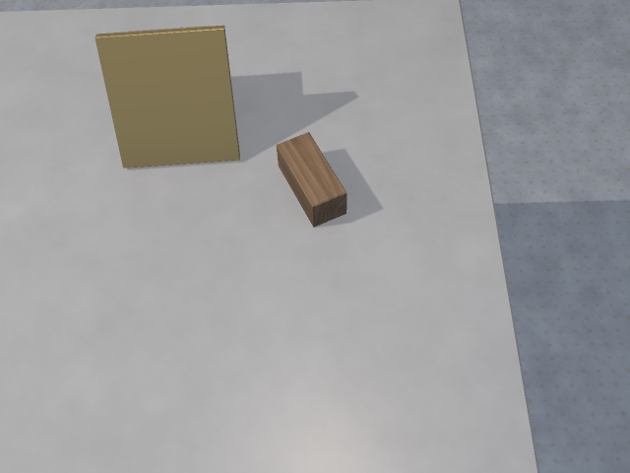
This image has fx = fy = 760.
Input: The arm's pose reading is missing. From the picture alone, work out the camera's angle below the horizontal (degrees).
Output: 58
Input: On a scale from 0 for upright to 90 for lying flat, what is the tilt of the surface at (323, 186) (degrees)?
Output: 90
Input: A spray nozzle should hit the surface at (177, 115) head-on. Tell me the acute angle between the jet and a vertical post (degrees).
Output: 65
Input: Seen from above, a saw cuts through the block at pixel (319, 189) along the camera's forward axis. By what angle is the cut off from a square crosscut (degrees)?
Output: 64
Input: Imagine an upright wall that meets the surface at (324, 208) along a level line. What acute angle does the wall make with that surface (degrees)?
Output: 1
